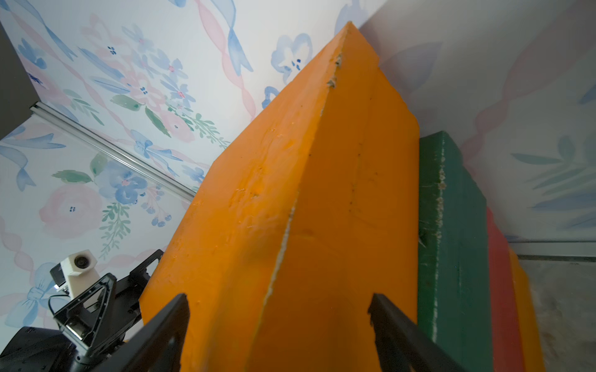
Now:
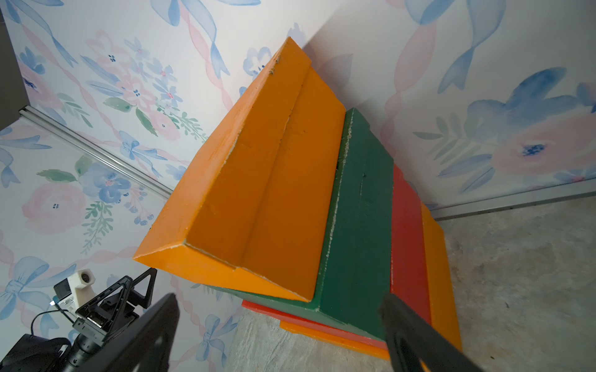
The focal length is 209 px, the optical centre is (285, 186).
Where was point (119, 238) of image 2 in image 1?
[137, 241]
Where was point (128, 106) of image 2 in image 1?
[137, 105]
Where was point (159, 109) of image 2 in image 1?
[170, 109]
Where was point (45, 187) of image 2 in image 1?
[60, 190]
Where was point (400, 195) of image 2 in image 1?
[493, 252]
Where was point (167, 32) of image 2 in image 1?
[171, 15]
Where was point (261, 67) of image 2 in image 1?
[296, 62]
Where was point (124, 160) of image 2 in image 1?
[139, 158]
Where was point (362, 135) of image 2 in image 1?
[454, 177]
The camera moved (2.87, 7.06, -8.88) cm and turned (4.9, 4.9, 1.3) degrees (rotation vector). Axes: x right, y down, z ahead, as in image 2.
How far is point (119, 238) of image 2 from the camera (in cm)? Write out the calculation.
Same point in image 1: (137, 241)
Lens distortion: small
Corrected for the turn = (137, 241) rotated by (-4.9, -4.9, -1.3) degrees = (105, 269)
Parallax in y = 269 - 238 = 31 px
Pixels from centre = 269 - 186 = 83 px
Depth = (focal length * move down - pixels from centre * move ahead) / parallax = (209 * 7.06 - 83 * (-8.88)) / 31 = (1475.54 - (-737.04)) / 31 = 2212.58 / 31 = 71.4 cm
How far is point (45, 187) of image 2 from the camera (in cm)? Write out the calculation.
Same point in image 1: (60, 190)
Lens distortion: small
Corrected for the turn = (60, 190) rotated by (-4.9, -4.9, -1.3) degrees = (16, 215)
Parallax in x = 16 - 45 = -29 px
Pixels from centre = 16 - 285 = -269 px
Depth = (focal length * move right - pixels from centre * move ahead) / parallax = (209 * 2.87 - (-269) * (-8.88)) / (-29) = (599.83 - 2388.72) / (-29) = -1788.89 / (-29) = 61.7 cm
